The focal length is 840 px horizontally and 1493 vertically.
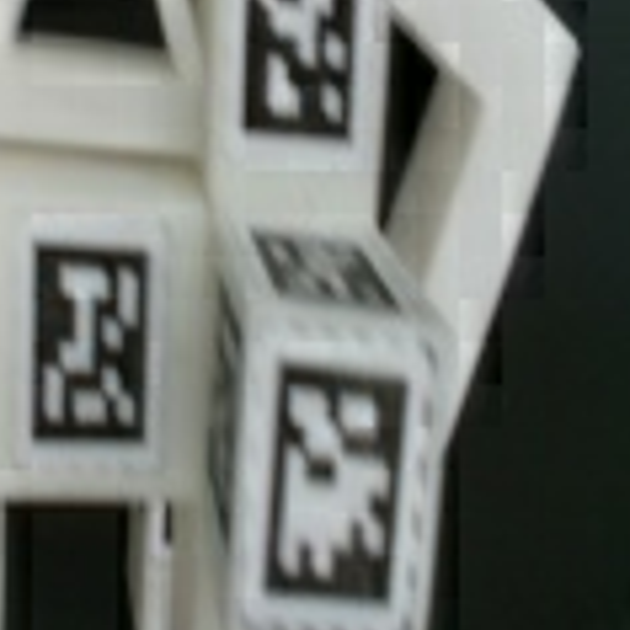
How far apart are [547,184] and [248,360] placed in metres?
0.18

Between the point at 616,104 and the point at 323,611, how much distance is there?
187 mm

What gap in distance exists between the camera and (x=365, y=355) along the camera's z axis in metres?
0.12

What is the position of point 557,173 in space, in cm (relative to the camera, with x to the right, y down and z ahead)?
(7.5, -2.5, 27.4)

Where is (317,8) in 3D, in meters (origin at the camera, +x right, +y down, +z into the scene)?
(0.001, -0.029, 0.139)

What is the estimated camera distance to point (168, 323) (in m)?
0.14

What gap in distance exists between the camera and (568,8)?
265mm

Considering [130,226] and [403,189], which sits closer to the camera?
[130,226]

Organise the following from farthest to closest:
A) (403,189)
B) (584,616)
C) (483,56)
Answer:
(584,616), (403,189), (483,56)

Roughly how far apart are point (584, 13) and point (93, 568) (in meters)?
0.18

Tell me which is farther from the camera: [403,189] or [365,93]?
[403,189]

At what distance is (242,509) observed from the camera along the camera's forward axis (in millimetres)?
119

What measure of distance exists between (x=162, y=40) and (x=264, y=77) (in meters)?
0.10

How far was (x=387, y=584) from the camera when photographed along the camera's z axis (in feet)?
0.41

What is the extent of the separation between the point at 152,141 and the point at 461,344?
12.2 centimetres

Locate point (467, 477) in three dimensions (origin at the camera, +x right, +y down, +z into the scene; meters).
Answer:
(0.049, 0.029, 0.284)

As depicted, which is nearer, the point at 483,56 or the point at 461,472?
the point at 483,56

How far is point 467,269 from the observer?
0.24 meters

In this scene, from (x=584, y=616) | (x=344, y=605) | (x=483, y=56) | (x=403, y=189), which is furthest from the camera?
(x=584, y=616)

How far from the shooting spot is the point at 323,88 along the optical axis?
0.464 feet

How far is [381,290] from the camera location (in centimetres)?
12.9

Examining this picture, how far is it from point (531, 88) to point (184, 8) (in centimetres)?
12.4

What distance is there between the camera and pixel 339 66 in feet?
0.46
